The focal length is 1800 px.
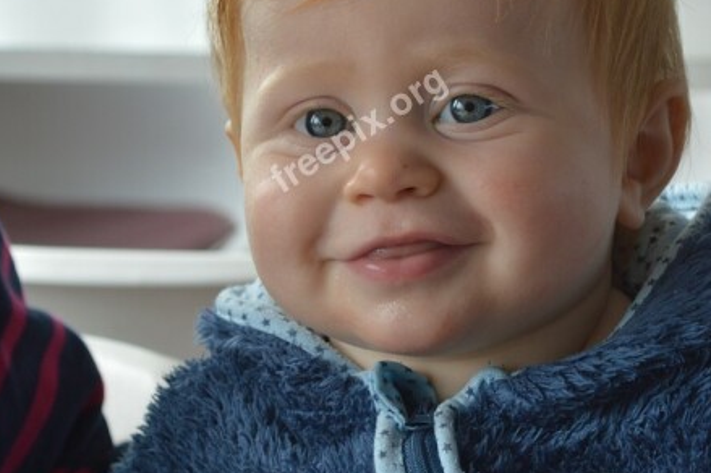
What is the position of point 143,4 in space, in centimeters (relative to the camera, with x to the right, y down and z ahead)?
(-26, -29, 222)

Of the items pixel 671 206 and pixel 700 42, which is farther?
pixel 700 42

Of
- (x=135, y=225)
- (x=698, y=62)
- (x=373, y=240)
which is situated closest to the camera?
(x=373, y=240)

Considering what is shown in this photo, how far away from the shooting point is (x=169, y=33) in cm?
204

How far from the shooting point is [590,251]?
910mm

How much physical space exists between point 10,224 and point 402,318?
1.73 m

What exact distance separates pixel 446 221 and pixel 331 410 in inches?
5.5

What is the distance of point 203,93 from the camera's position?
2607 mm

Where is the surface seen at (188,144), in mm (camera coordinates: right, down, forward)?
(-239, -131, 2584)

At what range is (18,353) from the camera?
3.23 feet

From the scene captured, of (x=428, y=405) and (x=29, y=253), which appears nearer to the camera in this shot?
(x=428, y=405)

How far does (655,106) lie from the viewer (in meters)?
0.98

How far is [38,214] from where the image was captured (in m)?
2.56

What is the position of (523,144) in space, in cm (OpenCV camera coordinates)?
(8, -4, 88)

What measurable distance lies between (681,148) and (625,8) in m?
0.11

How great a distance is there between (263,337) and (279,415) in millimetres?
50

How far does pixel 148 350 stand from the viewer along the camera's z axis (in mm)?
1271

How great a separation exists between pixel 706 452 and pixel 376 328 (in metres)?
0.17

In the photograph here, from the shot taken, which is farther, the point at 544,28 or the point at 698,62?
the point at 698,62

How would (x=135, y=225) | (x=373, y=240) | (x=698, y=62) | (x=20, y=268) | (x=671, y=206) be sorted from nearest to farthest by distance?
(x=373, y=240)
(x=671, y=206)
(x=20, y=268)
(x=698, y=62)
(x=135, y=225)

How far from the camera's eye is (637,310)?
95cm

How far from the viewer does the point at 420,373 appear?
0.96 m

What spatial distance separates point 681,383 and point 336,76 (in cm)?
23
